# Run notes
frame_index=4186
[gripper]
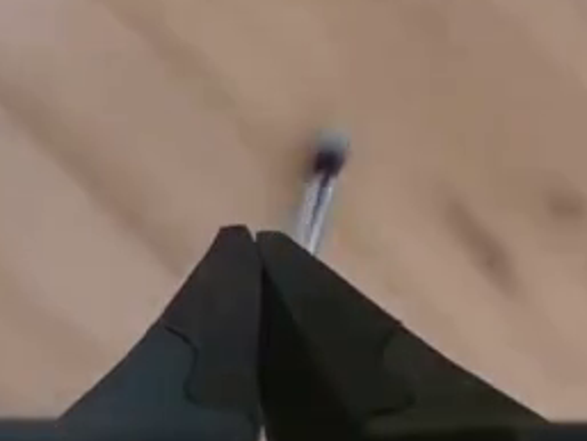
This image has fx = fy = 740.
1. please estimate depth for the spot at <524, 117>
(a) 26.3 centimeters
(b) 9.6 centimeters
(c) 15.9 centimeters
c
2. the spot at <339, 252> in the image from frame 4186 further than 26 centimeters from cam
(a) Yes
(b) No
b
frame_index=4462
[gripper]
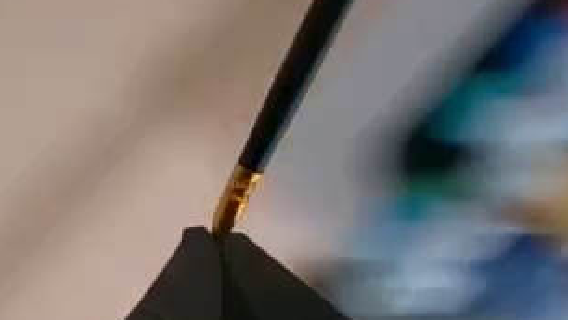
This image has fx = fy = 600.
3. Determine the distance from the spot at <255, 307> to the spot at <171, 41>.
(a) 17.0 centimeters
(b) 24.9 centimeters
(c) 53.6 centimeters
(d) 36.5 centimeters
a
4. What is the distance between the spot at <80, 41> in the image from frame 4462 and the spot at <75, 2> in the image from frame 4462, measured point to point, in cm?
1.5 centimeters
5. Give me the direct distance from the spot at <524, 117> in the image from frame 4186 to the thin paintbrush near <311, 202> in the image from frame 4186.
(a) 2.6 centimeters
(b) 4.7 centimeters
b
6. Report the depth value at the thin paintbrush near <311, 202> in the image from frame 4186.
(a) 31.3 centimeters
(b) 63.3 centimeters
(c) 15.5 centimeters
c
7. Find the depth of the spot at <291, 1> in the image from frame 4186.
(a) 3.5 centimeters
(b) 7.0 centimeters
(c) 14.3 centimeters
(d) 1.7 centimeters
c
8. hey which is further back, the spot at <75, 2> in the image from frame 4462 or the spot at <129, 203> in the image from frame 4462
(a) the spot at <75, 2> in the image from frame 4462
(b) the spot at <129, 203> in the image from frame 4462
b
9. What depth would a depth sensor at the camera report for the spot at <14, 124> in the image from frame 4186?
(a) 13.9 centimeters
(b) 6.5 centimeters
a
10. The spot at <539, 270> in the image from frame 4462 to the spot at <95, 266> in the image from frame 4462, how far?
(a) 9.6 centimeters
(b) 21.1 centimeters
b
